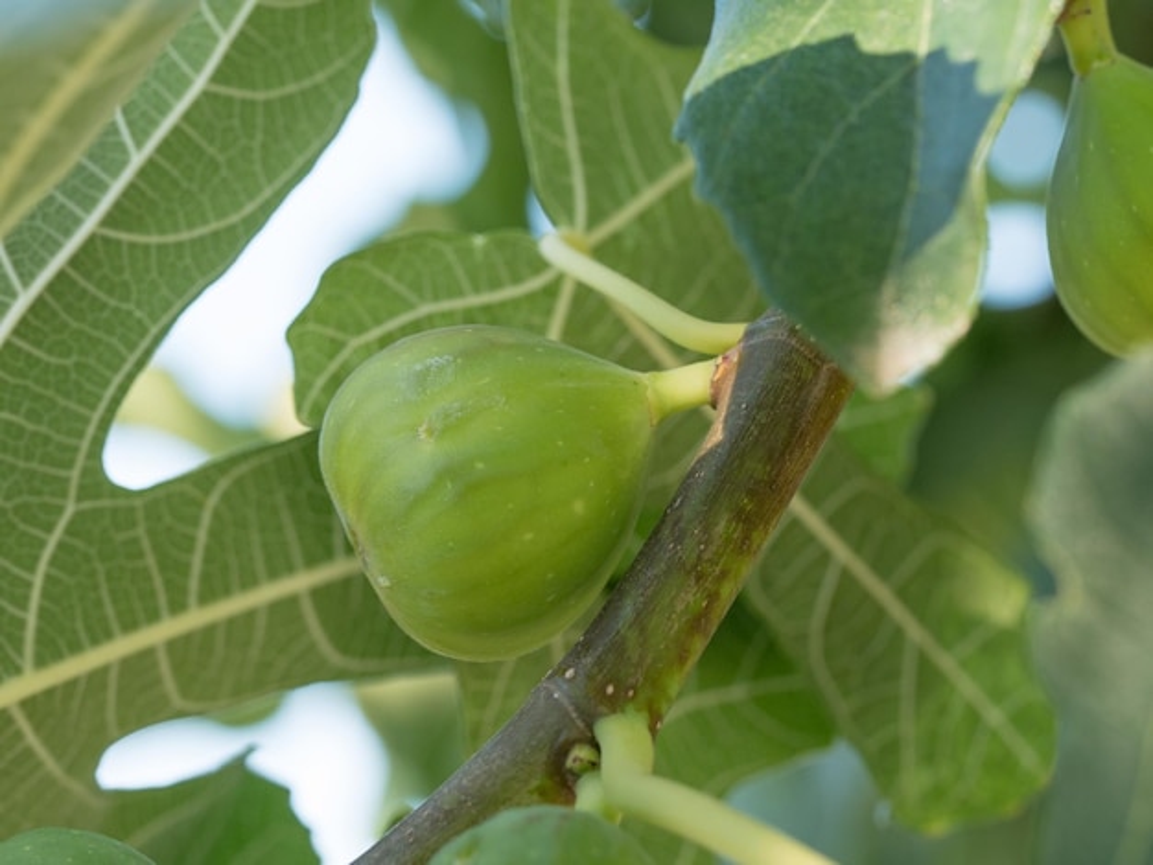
Could you estimate how far the blurred leaf at 907,645 is from the camera, in centimeters?
Answer:
41.1 cm.
The surface at 617,461 is how far from the camera, in centimeters?
Answer:
31.6 cm.
How far is the green fig at 487,481 from me, looking through this camera, in centimeters?
Answer:
30.7 cm.
Does the gap between the lens and the fig stem at 640,299 exceed 20 cm? Write 1 for yes and 0 for no.
Answer:
1
Camera distance of the surface at 1107,166, in centimeters?
Answer:
32.2 cm.
